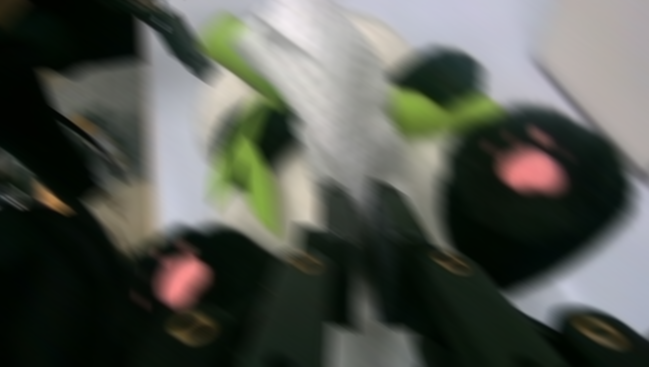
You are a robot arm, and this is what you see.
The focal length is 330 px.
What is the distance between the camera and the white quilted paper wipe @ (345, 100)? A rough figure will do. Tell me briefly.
Estimated at 9 centimetres.
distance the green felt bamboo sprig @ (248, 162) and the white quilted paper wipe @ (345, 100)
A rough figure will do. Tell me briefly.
Looks like 5 centimetres.
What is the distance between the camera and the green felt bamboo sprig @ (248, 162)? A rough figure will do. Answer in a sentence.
The camera is 13 centimetres from the green felt bamboo sprig @ (248, 162).
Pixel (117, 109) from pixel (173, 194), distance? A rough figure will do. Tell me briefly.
Somewhere around 135 centimetres.
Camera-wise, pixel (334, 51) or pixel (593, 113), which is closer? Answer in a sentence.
Pixel (334, 51) is closer.
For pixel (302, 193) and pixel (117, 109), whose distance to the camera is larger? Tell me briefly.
Farther: pixel (117, 109)
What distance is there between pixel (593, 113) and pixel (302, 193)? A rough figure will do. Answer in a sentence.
The distance is about 25 centimetres.
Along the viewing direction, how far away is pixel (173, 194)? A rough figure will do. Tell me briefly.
Looks like 25 centimetres.
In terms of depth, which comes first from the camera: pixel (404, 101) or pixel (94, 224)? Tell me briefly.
Should be pixel (404, 101).
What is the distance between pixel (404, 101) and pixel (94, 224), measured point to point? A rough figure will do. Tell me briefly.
Roughly 36 centimetres.
